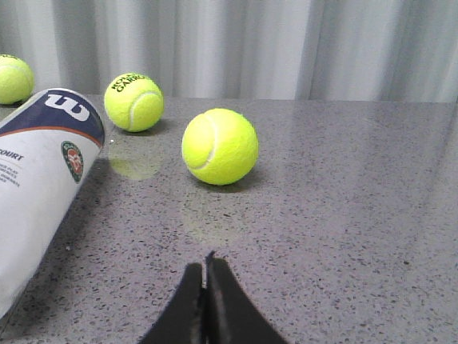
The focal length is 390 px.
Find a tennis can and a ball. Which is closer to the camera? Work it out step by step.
Tennis can: at (14, 201), depth ~ 20.3 cm
Ball: at (220, 146), depth ~ 31.7 cm
Compare the depths: 20.3 < 31.7
Answer: tennis can
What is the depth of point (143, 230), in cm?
28.1
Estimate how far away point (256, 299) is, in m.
0.223
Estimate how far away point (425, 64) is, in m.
0.622
